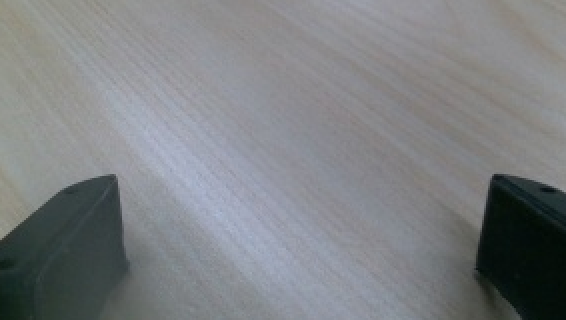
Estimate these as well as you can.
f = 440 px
<question>Relative to the camera, is point (393, 257) nearer than point (451, 69)?</question>
<answer>yes</answer>
<question>please estimate depth for point (275, 149)</question>
<answer>Estimated at 116 millimeters.</answer>
<question>Estimate depth: point (533, 217).</question>
<answer>The depth is 75 millimeters.</answer>
<question>Report the depth value at point (385, 309).</question>
<answer>It's roughly 96 millimeters from the lens.</answer>
<question>Does point (223, 41) lie beyond 170 millimeters of the camera?</question>
<answer>no</answer>
